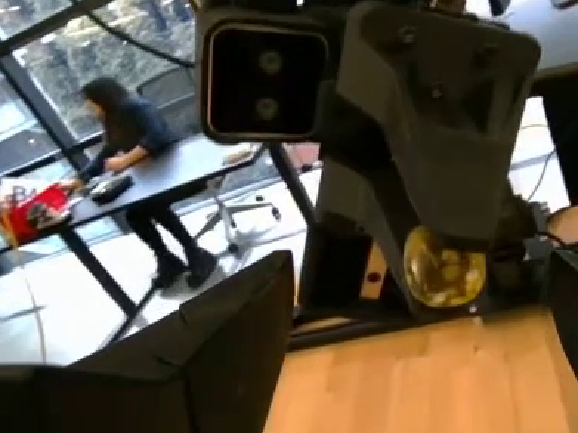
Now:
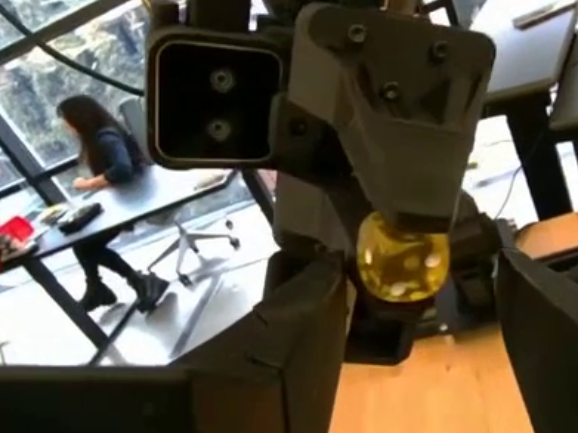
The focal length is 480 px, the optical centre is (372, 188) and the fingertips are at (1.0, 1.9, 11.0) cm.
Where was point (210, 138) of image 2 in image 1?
[258, 115]
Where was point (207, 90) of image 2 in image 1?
[256, 72]
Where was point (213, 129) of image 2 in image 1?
[261, 107]
